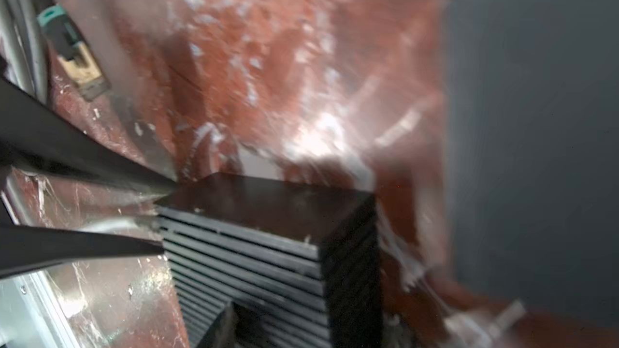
| the teal-booted connector at (x=59, y=27) gripper-relative location | 4.1 in left, 2.5 in up, 3.4 in forward |
